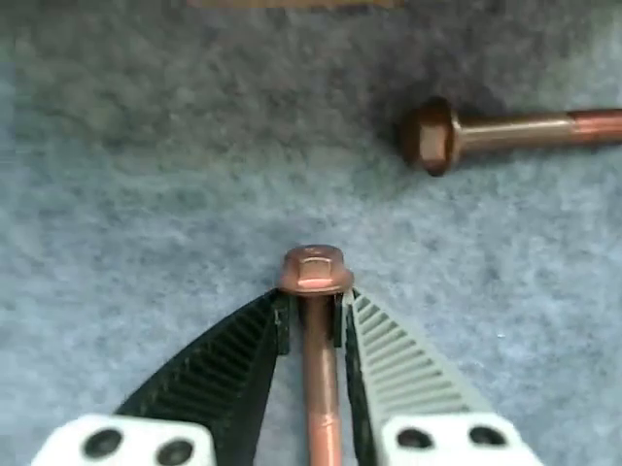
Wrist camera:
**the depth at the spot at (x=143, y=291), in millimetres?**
roughly 115mm

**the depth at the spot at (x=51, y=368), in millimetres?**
roughly 115mm

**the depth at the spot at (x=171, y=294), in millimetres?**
roughly 117mm

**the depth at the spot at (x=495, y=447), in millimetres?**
roughly 72mm

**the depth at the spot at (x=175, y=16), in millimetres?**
roughly 107mm

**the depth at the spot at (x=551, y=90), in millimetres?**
roughly 125mm

